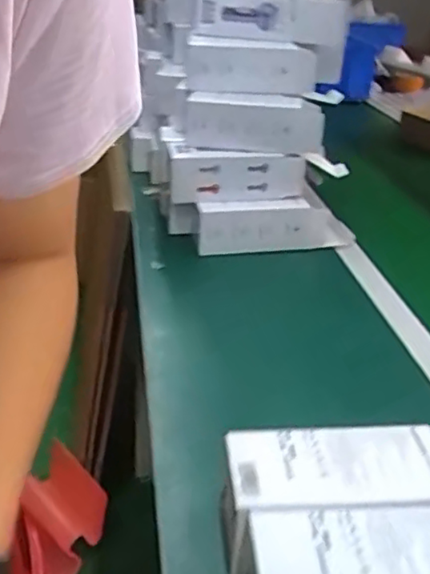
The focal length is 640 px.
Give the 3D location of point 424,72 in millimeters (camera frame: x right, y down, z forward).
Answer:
(643, -655, 1866)

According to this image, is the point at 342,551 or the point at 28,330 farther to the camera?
the point at 342,551

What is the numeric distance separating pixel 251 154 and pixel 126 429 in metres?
0.769

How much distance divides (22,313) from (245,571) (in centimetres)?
24.1

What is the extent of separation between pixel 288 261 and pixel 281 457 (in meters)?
0.596

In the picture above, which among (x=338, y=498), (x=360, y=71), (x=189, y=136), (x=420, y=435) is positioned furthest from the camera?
(x=360, y=71)

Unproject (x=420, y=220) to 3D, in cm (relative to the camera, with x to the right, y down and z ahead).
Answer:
(37.4, -12.2, 114.4)

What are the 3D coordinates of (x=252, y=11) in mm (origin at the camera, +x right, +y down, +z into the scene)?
(57, -415, 913)

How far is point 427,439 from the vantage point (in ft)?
1.677

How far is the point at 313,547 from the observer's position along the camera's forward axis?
0.426m

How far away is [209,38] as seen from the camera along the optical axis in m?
0.913

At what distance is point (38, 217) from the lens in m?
0.379

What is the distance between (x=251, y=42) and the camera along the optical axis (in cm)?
90.3

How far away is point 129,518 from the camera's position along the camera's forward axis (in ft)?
4.547

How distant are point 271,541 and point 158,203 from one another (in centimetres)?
71.9

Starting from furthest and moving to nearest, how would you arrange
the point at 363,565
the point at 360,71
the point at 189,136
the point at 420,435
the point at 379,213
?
the point at 360,71 → the point at 379,213 → the point at 189,136 → the point at 420,435 → the point at 363,565

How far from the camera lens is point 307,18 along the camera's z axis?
93.1cm

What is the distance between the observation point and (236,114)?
891mm

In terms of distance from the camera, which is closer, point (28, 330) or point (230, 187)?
point (28, 330)

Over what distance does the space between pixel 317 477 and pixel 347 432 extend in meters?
0.053

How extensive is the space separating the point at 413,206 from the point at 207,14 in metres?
0.533

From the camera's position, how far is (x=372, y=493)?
0.467 metres

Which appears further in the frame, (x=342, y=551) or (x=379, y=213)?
(x=379, y=213)
